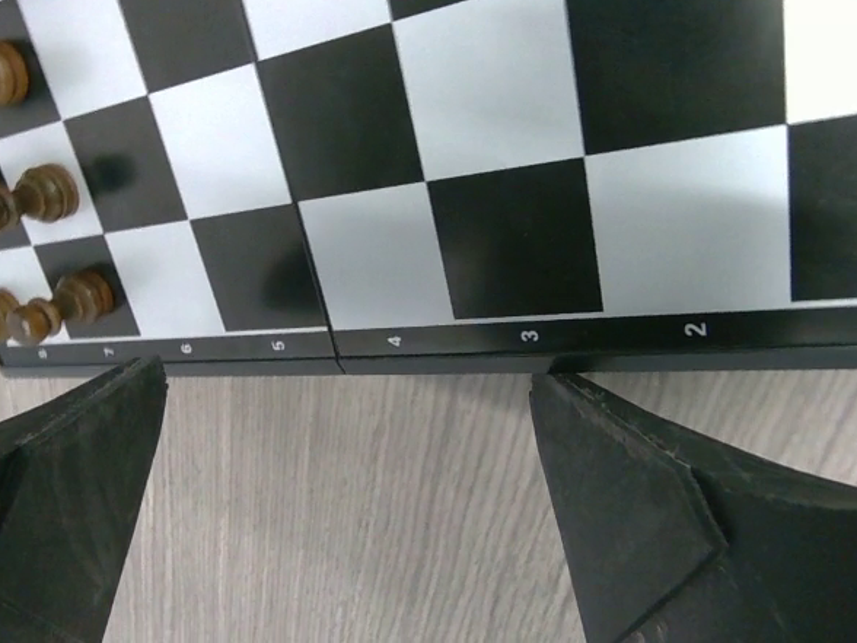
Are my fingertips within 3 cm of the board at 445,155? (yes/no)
no

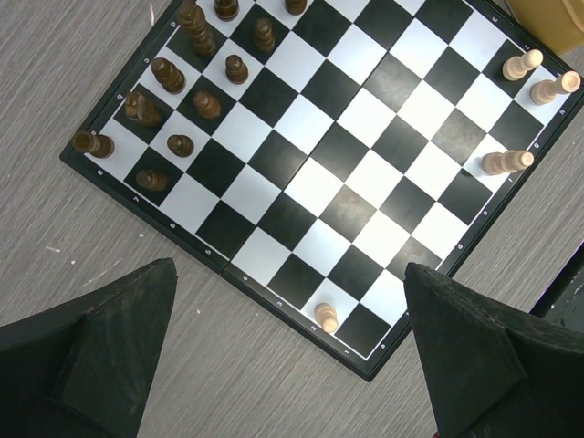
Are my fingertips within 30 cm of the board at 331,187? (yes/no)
yes

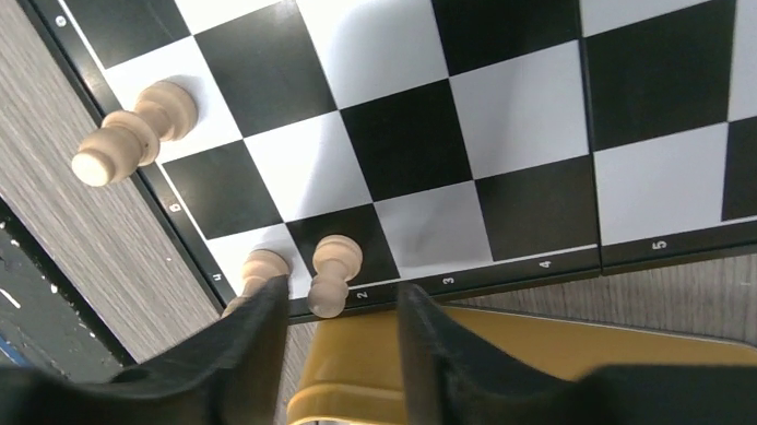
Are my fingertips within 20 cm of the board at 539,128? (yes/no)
yes

